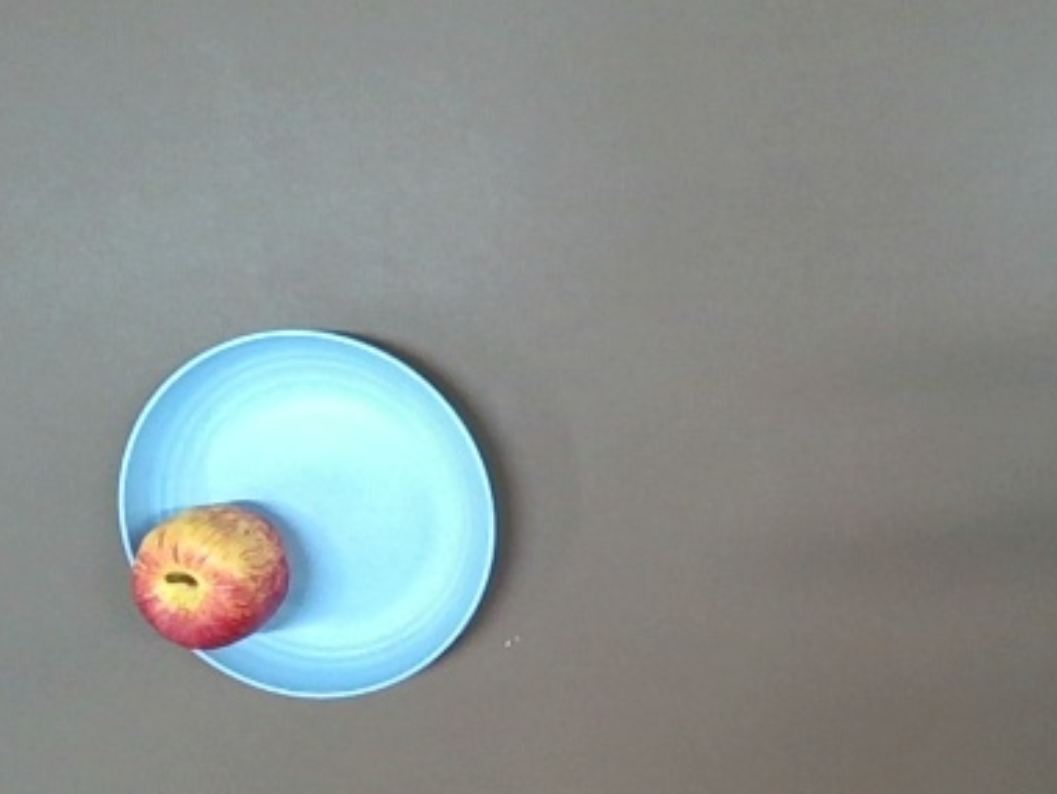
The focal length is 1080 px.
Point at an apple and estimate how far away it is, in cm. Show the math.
Pixel: (212, 573)
Edge pixels: (134, 577), (287, 577)
Size in pixels = 287 - 134 = 153 px
Real size ≈ 7.3 cm
Distance from the camera = focal length × real size / size in pixels = 1080 × 7.3 / 153 = 51.5 cm
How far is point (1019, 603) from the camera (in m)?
0.61
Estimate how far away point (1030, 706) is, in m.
0.62
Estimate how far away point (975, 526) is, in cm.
59.8
